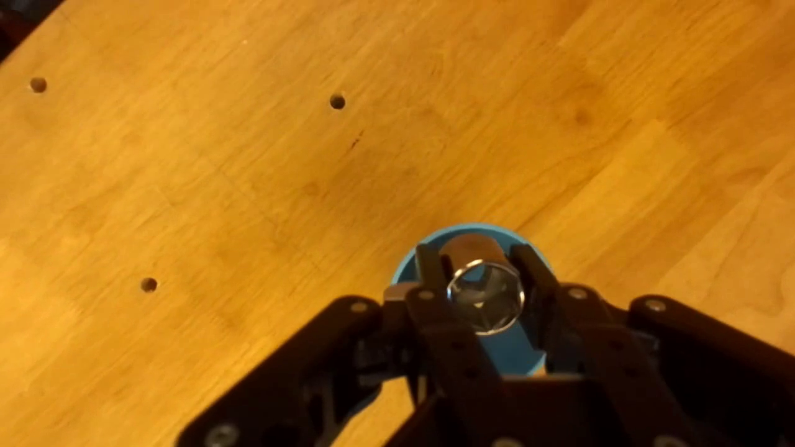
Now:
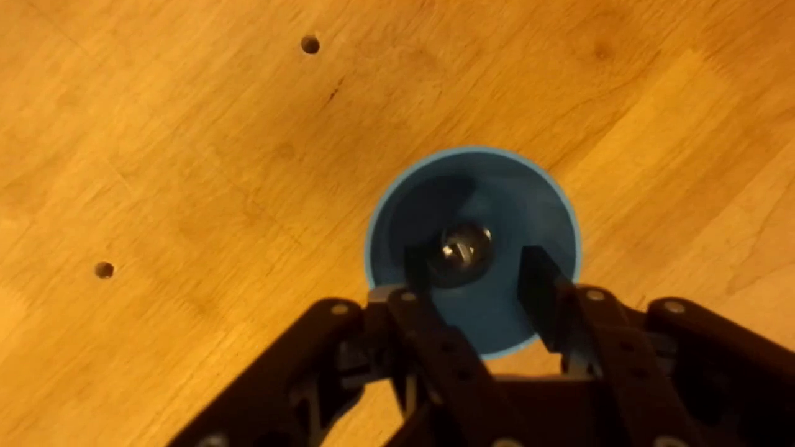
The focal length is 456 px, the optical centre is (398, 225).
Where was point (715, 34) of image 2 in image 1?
[677, 108]
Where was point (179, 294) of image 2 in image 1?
[212, 308]
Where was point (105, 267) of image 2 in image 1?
[149, 282]
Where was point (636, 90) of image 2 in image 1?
[610, 151]
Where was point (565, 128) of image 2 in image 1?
[550, 180]
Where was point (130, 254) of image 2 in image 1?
[172, 272]
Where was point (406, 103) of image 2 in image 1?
[416, 153]
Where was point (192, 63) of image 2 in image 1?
[238, 113]
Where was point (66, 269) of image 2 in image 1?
[116, 283]
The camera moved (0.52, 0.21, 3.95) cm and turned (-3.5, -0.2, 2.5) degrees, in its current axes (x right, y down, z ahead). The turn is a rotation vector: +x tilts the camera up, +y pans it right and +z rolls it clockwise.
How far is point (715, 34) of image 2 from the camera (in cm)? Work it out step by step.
In image 1: (677, 108)
Lens distortion: small
Corrected for the turn = (677, 108) rotated by (3.5, 0.2, -2.5) degrees = (678, 65)
Shift in x = 678 - 715 = -37 px
Pixels from centre = 678 - 398 = 280 px
Depth = (focal length × move right - pixels from centre × move ahead) / shift = (456 × 0.52 - 280 × 3.95) / (-37) = (237.12 - 1106) / (-37) = -868.88 / (-37) = 23.5 cm
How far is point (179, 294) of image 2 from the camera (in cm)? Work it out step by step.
In image 1: (212, 308)
Lens distortion: small
Corrected for the turn = (212, 308) rotated by (3.5, 0.2, -2.5) degrees = (219, 287)
Shift in x = 219 - 179 = 40 px
Pixels from centre = 219 - 398 = -179 px
Depth = (focal length × move right - pixels from centre × move ahead) / shift = (456 × 0.52 - (-179) × 3.95) / 40 = (237.12 - (-707.05)) / 40 = 944.17 / 40 = 23.6 cm
